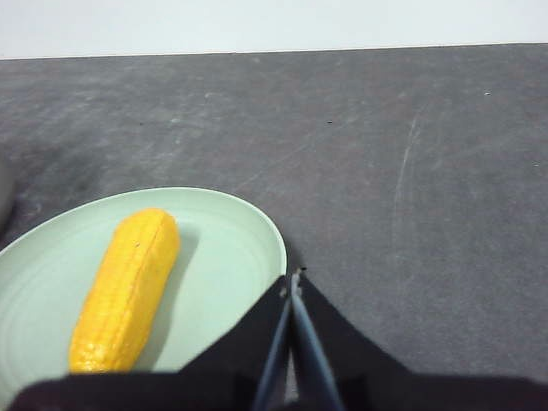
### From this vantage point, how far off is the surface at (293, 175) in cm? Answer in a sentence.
From the lens, the surface at (293, 175) is about 42.2 cm away.

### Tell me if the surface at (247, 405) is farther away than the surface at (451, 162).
No.

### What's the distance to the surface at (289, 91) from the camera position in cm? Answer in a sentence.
Looking through the camera, the surface at (289, 91) is about 60.4 cm away.

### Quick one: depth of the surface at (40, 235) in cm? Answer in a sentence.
The surface at (40, 235) is at a depth of 33.8 cm.

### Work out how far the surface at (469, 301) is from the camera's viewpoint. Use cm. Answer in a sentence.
The surface at (469, 301) appears at a camera distance of 27.7 cm.

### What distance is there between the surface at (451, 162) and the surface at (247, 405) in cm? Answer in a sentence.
The vector from the surface at (451, 162) to the surface at (247, 405) has a length of 39.3 cm.

